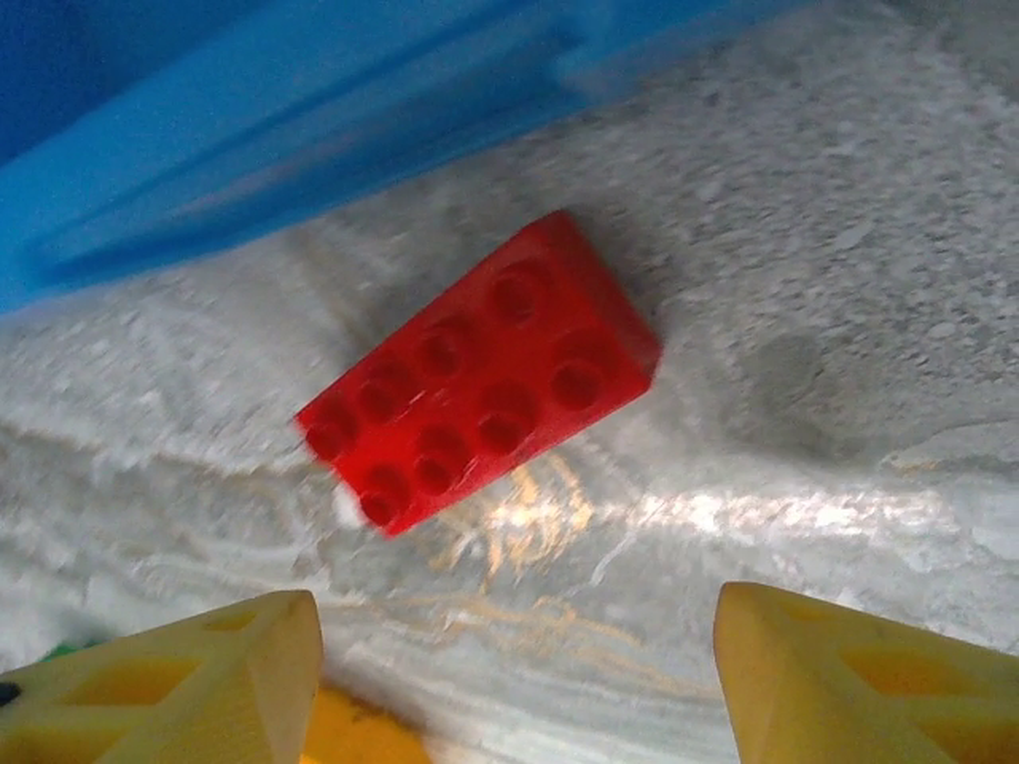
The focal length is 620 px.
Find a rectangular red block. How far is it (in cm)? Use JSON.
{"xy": [532, 349], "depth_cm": 10.0}
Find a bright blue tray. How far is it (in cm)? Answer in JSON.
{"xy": [175, 128], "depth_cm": 6.3}
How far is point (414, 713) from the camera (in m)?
0.174
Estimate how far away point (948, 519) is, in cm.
10.7
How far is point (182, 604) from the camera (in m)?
0.192
